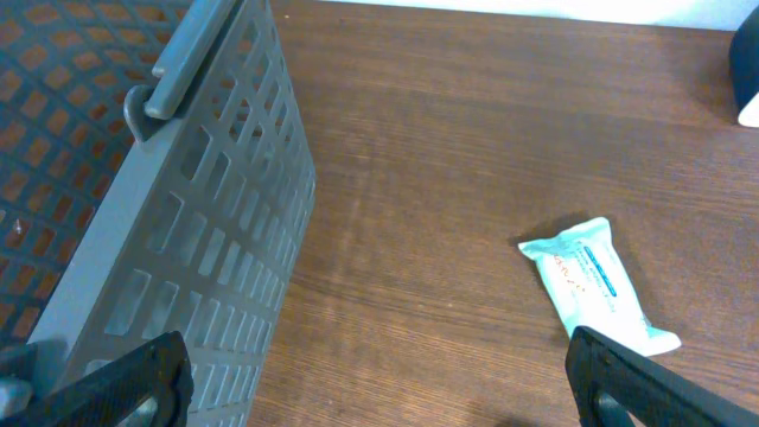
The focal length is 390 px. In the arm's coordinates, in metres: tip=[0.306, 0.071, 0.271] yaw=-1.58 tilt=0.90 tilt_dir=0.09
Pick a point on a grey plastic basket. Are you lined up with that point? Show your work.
Grey plastic basket: pixel (180, 265)
Where the gripper would land if lowered vertically: (417, 382)
Offset right in the picture ≈ -0.108 m
Offset up in the picture ≈ 0.047 m
Picture right, in the arm's axes = (cos(yaw), sin(yaw)) = (cos(-1.58), sin(-1.58)) = (-0.009, -1.000)
Picture up, in the arm's axes = (-sin(yaw), cos(yaw)) = (1.000, -0.009)
Move = offset right * picture right + offset up * picture up = -0.108 * (-0.009, -1.000) + 0.047 * (1.000, -0.009) = (0.048, 0.108) m
Goal = tip + move = (0.306, 0.071) + (0.048, 0.108) = (0.354, 0.179) m
Distance to move = sqrt(0.048^2 + 0.108^2) = 0.118 m
Lined up (within 0.02 m)? 0.118 >= 0.02, so no
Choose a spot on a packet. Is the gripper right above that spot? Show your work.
Packet: pixel (584, 274)
Where the gripper would land if lowered vertically: (417, 382)
Offset right in the picture ≈ 0.151 m
Offset up in the picture ≈ 0.086 m
Picture right, in the arm's axes = (cos(yaw), sin(yaw)) = (cos(-1.58), sin(-1.58)) = (-0.009, -1.000)
Picture up, in the arm's axes = (-sin(yaw), cos(yaw)) = (1.000, -0.009)
Move = offset right * picture right + offset up * picture up = 0.151 * (-0.009, -1.000) + 0.086 * (1.000, -0.009) = (0.085, -0.152) m
Goal = tip + move = (0.306, 0.071) + (0.085, -0.152) = (0.391, -0.081) m
Distance to move = sqrt(0.085^2 + (-0.152)^2) = 0.174 m
Lined up (within 0.02 m)? 0.174 >= 0.02, so no
